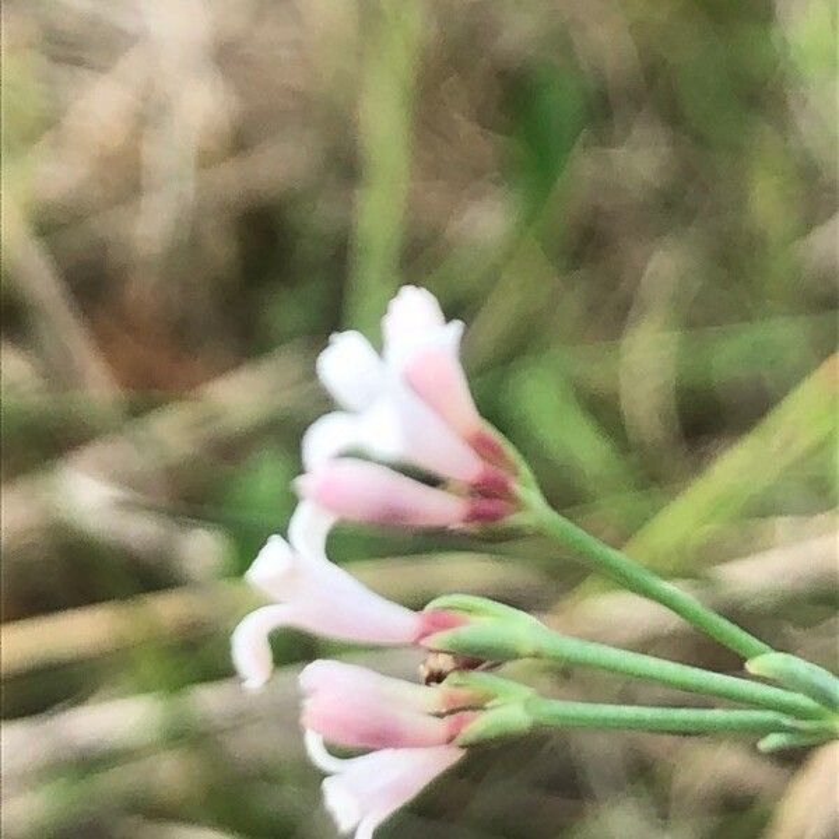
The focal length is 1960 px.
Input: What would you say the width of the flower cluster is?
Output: 6 millimeters
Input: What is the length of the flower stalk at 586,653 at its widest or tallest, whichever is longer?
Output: 10 millimeters
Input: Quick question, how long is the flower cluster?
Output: 14 millimeters
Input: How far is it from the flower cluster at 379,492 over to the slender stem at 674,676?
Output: 9 millimeters
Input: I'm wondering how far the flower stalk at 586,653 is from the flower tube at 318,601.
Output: 7 millimeters
